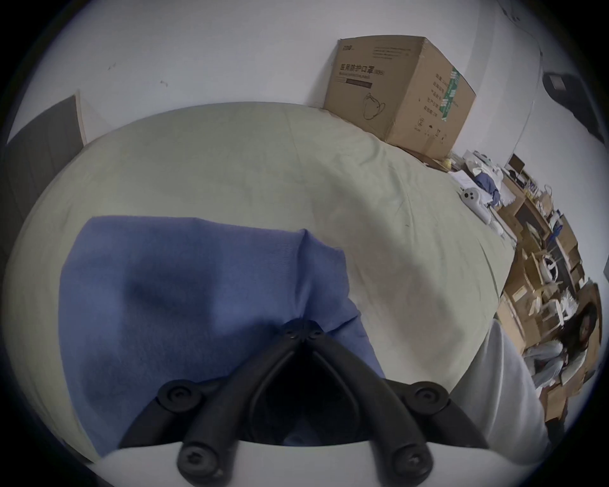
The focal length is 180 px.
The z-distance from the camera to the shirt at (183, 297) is 10.3 cm.
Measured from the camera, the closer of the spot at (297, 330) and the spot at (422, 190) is the spot at (297, 330).
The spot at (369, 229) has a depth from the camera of 20.4 cm.
